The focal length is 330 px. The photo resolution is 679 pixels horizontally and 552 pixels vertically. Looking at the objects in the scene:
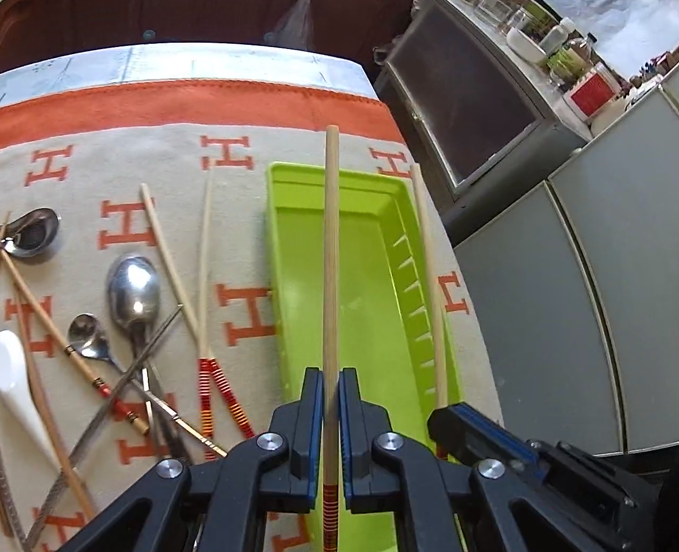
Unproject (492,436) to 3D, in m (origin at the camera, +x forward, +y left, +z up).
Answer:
(0.114, -0.064, -0.066)

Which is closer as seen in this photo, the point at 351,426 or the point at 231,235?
the point at 351,426

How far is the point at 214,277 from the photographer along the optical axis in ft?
0.722

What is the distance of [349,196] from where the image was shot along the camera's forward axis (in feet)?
0.878

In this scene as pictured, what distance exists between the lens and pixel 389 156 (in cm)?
34.4

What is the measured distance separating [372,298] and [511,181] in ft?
1.886

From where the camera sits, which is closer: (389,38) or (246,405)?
(246,405)

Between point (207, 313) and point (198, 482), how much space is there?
157 millimetres

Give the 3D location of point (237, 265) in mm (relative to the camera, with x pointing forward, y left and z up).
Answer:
(230, 74, 8)

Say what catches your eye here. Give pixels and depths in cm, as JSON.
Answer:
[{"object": "blanket", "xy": [244, 113], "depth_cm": 29.4}, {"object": "red-banded chopstick", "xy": [331, 273], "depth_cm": 12.8}]

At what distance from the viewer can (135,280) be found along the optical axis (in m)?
0.190

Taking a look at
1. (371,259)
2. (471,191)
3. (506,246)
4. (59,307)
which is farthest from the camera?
(471,191)

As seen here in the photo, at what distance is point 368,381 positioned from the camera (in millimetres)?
231

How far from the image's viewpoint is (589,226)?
46.4cm

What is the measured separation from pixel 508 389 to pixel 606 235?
39.1cm

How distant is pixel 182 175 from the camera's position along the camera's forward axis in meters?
0.241

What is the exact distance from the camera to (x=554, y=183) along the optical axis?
1.721 feet

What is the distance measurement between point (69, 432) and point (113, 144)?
23.8 cm
